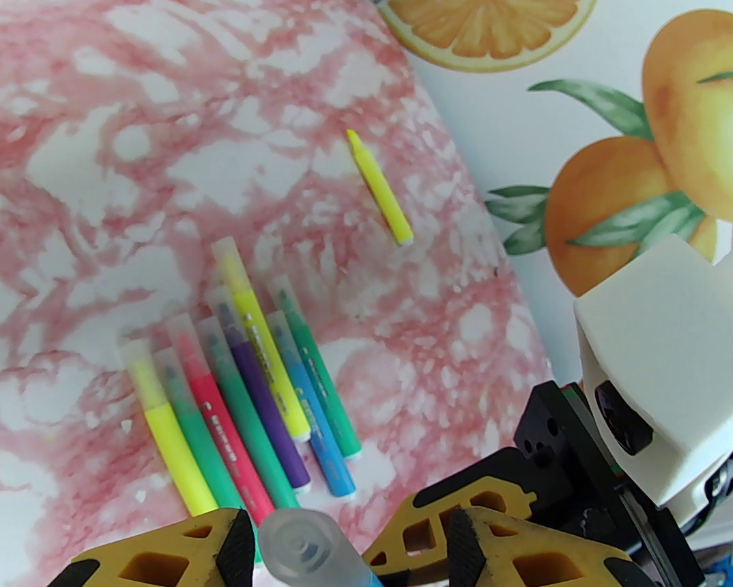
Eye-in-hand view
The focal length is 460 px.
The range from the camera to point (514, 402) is 52.7 centimeters.
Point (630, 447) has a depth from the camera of 7.9 centimeters.
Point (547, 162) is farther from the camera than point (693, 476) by 53.4 centimeters.
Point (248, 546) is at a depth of 8.5 centimeters.
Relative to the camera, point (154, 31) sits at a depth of 28.3 centimeters.
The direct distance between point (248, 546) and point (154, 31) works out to 35.2 centimeters.
